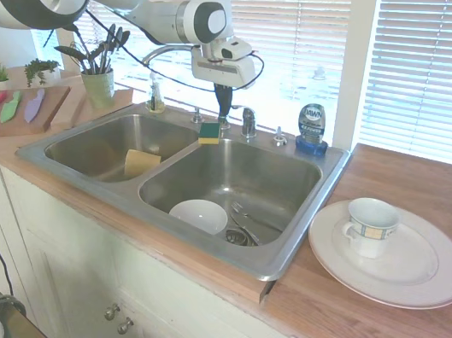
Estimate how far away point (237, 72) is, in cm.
80.6
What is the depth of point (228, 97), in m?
0.90
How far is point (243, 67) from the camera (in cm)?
78.9
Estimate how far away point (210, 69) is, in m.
0.87
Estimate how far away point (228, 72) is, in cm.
83.0
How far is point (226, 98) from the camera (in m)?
0.89
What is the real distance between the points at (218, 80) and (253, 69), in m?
0.10
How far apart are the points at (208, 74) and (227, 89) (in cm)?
6.5
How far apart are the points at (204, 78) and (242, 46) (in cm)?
15.3
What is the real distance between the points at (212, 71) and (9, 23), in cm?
53.5
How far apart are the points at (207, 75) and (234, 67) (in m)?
0.11
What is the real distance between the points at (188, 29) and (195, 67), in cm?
21.9
